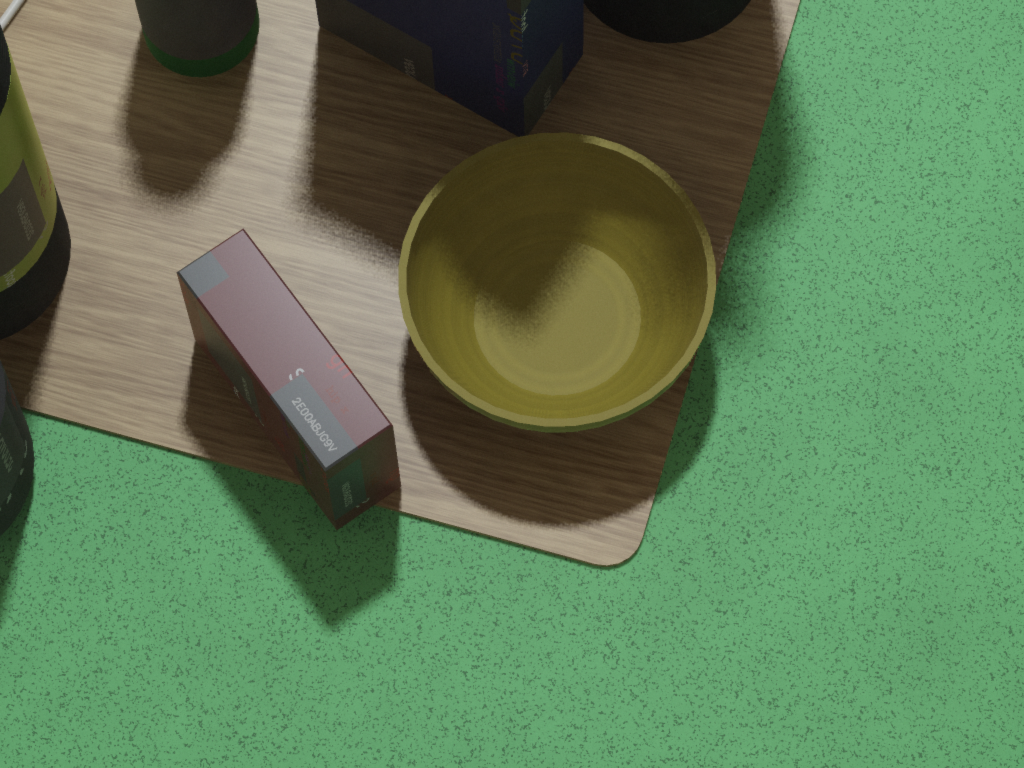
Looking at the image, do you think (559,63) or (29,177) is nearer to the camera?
(29,177)

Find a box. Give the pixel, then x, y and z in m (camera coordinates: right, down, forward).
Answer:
(290, 379), at (-0.077, -0.002, 1.212)

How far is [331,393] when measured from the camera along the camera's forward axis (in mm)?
1210

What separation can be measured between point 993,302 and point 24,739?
0.389 m

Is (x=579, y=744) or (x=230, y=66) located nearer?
(x=579, y=744)

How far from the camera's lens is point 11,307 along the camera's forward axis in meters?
1.270

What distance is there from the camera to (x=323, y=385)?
1211 mm

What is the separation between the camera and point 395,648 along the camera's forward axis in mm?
1248

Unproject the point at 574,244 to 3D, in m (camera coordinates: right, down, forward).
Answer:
(0.023, -0.052, 1.295)

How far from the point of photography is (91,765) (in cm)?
123.4

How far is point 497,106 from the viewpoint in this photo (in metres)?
1.301

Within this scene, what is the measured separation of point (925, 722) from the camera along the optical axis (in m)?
1.235

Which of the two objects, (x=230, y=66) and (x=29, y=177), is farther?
(x=230, y=66)

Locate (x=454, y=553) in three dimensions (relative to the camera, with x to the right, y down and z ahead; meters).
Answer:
(-0.021, 0.061, 1.260)

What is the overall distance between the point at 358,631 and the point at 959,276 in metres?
0.260

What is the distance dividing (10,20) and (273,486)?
215 mm

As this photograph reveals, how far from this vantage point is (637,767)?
48.47 inches

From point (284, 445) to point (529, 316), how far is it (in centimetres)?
10.6
